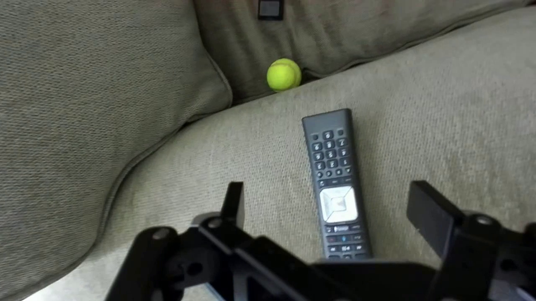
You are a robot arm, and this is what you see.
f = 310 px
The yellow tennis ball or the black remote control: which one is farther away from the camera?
yellow tennis ball
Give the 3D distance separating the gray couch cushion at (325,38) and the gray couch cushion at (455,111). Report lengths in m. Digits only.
0.313
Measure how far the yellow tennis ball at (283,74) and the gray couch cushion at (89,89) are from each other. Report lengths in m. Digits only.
0.309
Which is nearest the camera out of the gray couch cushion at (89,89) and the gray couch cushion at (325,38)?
gray couch cushion at (89,89)
